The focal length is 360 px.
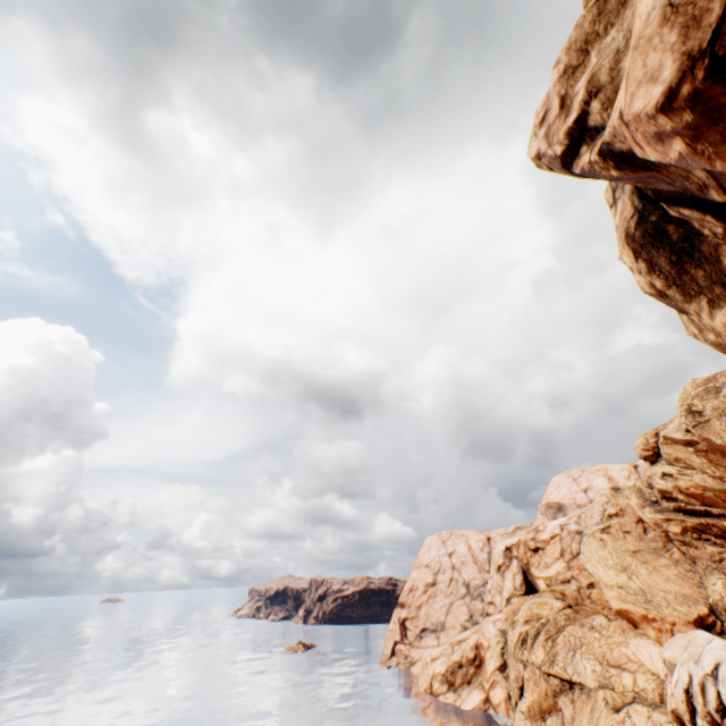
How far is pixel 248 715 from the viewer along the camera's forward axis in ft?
188

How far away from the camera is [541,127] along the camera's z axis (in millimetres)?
8062

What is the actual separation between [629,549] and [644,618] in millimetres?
7022

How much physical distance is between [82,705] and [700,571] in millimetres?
96230

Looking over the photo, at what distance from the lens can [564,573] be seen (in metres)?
62.1

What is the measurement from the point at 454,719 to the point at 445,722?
1.62 m

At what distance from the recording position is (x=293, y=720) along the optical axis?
54.5 m

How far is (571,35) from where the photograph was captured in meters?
7.05

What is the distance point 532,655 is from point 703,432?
37679 mm

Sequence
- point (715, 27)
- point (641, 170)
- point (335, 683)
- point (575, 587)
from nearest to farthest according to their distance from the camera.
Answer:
point (715, 27)
point (641, 170)
point (575, 587)
point (335, 683)

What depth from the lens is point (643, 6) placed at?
14.1 feet

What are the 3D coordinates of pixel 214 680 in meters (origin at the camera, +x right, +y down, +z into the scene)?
(-30.84, 66.05, 75.62)

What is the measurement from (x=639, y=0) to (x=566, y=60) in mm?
3324

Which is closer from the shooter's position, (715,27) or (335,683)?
(715,27)

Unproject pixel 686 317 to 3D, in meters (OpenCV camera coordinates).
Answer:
(7.18, -1.02, 8.05)

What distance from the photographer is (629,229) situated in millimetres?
8453

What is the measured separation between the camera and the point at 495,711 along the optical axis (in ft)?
178

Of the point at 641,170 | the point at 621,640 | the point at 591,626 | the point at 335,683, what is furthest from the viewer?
the point at 335,683

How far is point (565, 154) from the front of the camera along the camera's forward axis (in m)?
7.40

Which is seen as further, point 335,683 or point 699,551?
point 335,683

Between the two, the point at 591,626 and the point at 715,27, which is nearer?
the point at 715,27

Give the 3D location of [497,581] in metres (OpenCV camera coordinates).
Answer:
(27.89, 45.31, 75.31)

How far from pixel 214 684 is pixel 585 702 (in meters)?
68.8
